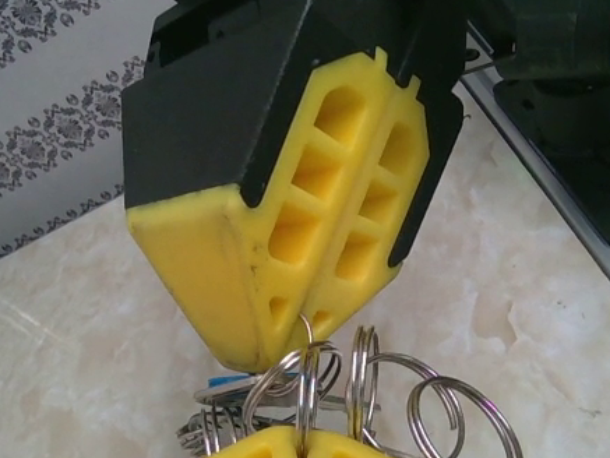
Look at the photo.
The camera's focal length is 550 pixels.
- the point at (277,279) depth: 0.099 m
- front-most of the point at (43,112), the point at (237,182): the point at (237,182)
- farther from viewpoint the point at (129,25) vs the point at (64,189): the point at (64,189)
